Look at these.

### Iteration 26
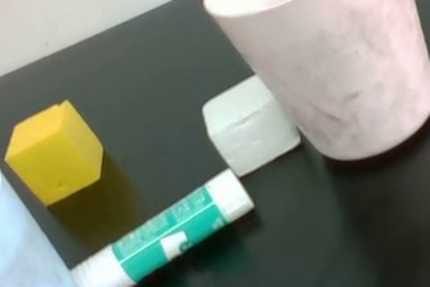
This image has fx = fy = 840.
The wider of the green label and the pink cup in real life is the pink cup.
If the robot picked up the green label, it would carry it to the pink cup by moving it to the right in the frame.

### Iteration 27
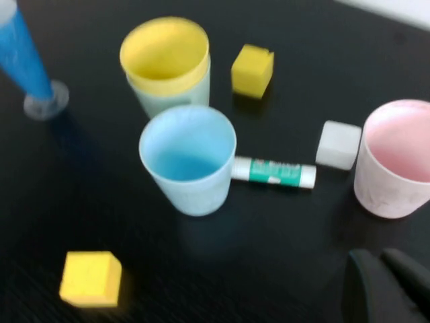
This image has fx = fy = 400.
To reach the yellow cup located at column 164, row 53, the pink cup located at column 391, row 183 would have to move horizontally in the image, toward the left.
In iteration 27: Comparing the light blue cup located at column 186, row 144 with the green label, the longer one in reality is the light blue cup.
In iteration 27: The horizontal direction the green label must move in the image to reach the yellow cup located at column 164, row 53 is left.
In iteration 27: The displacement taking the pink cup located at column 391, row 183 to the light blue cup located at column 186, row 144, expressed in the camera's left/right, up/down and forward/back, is 160 mm to the left, 33 mm up and 64 mm forward.
